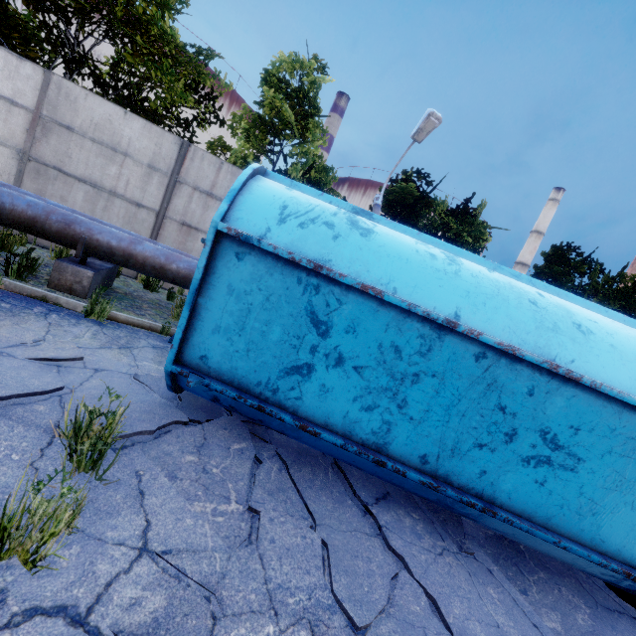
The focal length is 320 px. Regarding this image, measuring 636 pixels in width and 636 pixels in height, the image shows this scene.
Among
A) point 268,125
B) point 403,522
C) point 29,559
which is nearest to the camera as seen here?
point 29,559

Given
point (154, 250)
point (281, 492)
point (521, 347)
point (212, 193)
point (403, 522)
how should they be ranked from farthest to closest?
point (212, 193), point (154, 250), point (403, 522), point (281, 492), point (521, 347)

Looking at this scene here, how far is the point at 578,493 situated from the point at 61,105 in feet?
35.6

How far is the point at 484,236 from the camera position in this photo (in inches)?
566

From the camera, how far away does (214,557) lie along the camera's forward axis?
6.60 ft

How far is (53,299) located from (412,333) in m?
5.21

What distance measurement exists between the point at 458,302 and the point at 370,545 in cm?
215

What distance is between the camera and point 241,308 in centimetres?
278

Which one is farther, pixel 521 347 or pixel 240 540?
pixel 521 347

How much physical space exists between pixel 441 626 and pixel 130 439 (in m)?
2.72

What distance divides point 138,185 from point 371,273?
301 inches

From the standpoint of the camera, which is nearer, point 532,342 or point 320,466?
point 532,342

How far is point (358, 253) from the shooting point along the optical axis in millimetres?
2717

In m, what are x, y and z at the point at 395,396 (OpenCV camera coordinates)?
(0.66, 0.67, 2.73)

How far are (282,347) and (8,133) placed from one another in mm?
8777

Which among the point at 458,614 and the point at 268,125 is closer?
the point at 458,614

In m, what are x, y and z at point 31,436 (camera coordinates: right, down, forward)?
(-2.05, 0.85, 2.27)

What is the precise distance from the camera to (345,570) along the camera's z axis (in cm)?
231

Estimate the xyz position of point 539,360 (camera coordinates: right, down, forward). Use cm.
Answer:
(171, 33, 245)

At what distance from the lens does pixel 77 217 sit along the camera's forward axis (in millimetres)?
5328

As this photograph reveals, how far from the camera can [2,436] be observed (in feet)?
7.13

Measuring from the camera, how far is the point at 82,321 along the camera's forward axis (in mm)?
4625

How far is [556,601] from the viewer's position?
2902 mm
